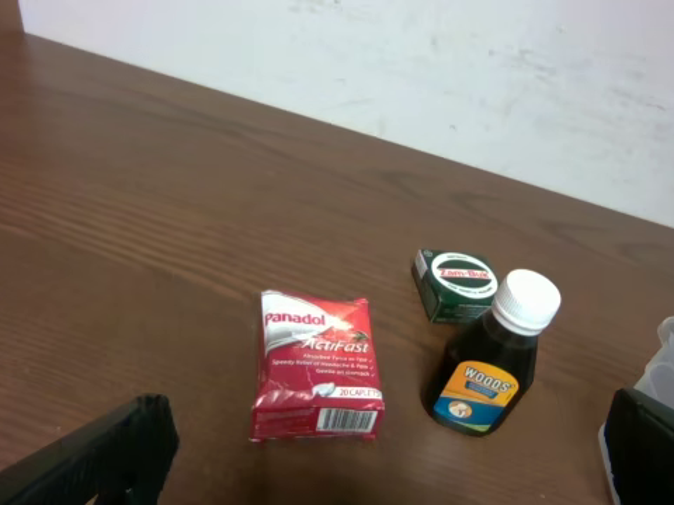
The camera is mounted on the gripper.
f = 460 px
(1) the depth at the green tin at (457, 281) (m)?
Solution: 0.352 m
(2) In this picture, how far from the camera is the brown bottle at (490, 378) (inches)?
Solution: 9.4 in
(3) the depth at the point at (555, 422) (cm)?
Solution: 29.4 cm
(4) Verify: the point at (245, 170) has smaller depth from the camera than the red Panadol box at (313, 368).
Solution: no
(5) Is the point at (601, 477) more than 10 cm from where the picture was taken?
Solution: yes
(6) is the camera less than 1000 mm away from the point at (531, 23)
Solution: yes
